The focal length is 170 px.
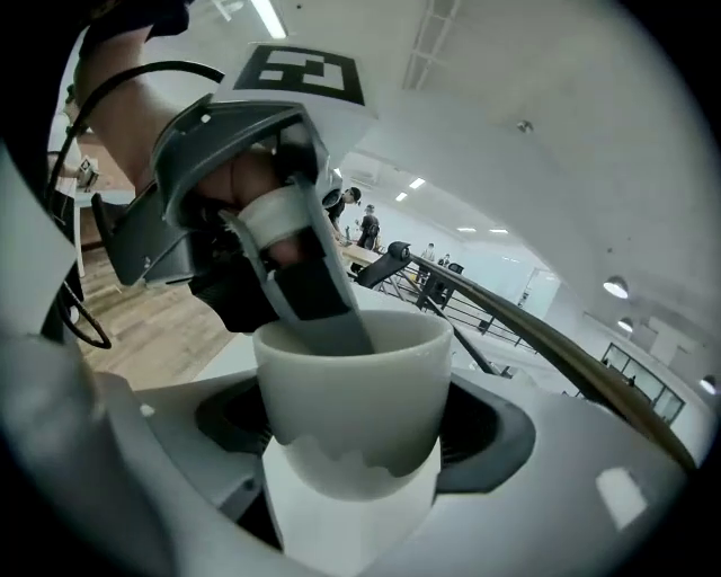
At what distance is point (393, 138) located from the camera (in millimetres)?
2017

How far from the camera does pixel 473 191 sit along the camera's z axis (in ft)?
7.368

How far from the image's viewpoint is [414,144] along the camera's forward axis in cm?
203.0

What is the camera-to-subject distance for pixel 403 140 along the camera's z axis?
201.7 centimetres

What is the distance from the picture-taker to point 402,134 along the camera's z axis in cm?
196.8

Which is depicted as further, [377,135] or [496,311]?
[377,135]

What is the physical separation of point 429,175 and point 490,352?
3.880 m

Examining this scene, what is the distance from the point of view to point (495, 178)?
2024 millimetres

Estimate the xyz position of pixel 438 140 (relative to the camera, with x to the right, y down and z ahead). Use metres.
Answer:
(1.160, -2.158, 1.916)

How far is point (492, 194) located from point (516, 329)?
2959mm

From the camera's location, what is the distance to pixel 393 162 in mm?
2232

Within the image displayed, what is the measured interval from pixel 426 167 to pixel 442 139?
1.642ft

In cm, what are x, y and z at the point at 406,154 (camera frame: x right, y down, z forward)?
(69.2, -197.9, 214.0)

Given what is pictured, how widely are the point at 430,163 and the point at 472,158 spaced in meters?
0.674

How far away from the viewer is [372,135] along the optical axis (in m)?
2.035

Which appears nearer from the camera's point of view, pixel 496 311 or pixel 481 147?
pixel 496 311

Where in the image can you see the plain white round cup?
(349, 394)
